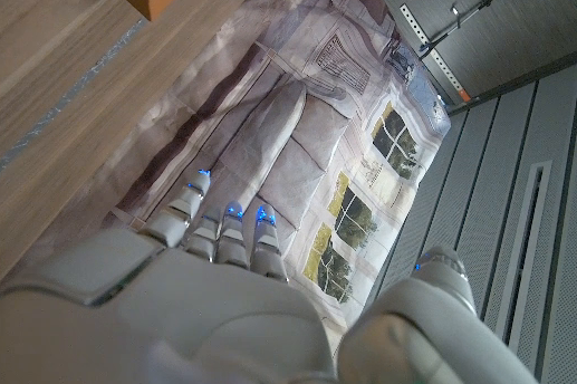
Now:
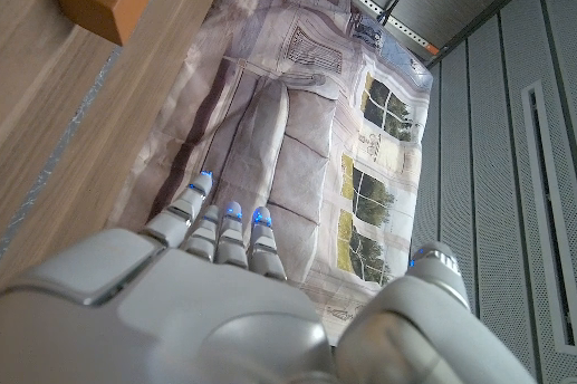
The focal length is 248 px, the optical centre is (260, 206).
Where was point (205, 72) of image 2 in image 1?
[234, 50]
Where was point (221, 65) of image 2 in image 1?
[251, 49]
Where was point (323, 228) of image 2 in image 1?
[300, 234]
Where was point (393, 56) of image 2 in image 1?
[419, 93]
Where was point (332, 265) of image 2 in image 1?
[298, 270]
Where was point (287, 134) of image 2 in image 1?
[293, 137]
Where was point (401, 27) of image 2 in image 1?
[441, 63]
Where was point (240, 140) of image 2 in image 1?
[247, 128]
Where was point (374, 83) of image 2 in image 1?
[392, 113]
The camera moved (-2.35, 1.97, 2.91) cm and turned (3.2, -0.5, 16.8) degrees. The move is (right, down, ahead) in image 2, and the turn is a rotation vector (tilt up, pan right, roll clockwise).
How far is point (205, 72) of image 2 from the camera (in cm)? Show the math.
In image 1: (234, 50)
Lens distortion: small, but non-square pixels can throw off triangulation
Depth by eye ≈ 68.1 cm
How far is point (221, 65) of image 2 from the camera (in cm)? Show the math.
In image 1: (251, 49)
Lens distortion: small, but non-square pixels can throw off triangulation
Depth by eye ≈ 70.7 cm
